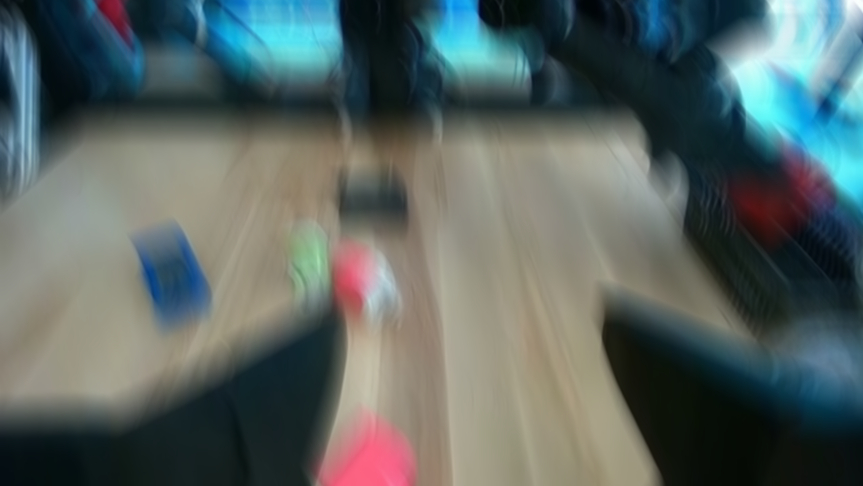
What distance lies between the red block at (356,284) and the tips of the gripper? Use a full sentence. The red block at (356,284) lies roughly 203 mm from the fingertips.
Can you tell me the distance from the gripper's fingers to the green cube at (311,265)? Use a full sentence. From the end effector fingertips to the green cube at (311,265) it is 224 mm.
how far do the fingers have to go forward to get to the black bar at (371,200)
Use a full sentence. Along the gripper's pointing direction, the black bar at (371,200) lies ahead of the fingertips by 282 mm.
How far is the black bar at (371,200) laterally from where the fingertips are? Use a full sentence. The horizontal offset in the image from the tool tip to the black bar at (371,200) is 72 mm to the left.
